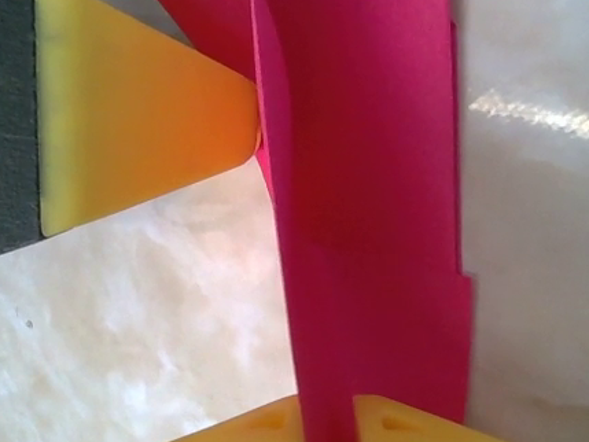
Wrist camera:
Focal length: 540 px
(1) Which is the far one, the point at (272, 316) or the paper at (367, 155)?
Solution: The point at (272, 316).
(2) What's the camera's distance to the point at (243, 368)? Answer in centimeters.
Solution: 13.3 cm.
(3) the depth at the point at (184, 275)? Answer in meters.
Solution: 0.143 m.
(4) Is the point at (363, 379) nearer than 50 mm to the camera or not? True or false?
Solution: False.
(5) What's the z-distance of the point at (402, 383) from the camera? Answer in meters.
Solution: 0.096 m.
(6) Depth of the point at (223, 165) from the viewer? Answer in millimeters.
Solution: 97 mm.
